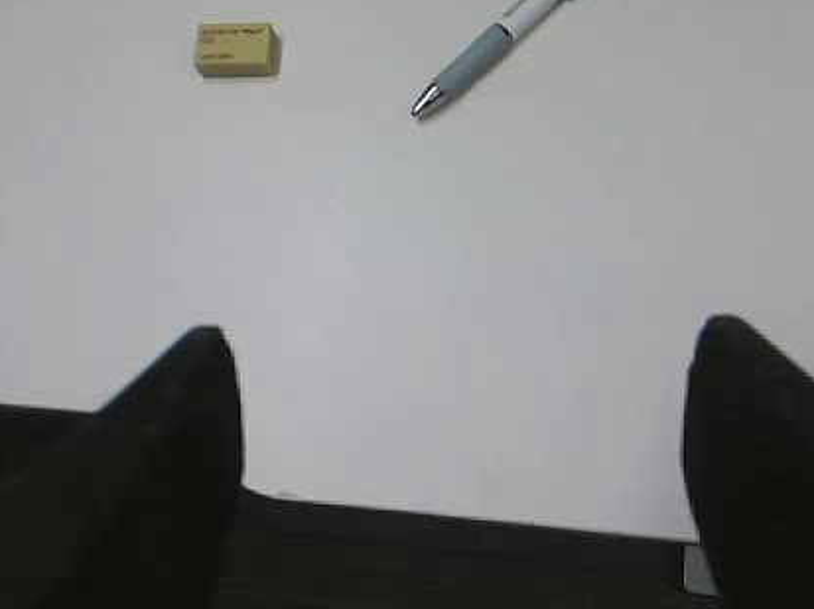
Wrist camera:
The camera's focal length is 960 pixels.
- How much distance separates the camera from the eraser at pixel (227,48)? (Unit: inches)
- It's about 16.2 inches away.
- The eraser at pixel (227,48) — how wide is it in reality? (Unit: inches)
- The eraser at pixel (227,48): about 0.9 inches.
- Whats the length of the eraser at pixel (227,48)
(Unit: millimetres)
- Somewhere around 34 millimetres.
